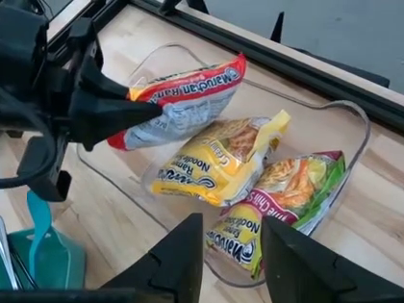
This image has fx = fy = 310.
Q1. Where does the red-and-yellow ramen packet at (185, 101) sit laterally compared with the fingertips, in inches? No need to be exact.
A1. 1 inch to the left

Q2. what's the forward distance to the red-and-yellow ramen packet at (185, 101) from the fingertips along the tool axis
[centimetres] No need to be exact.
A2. 20 centimetres

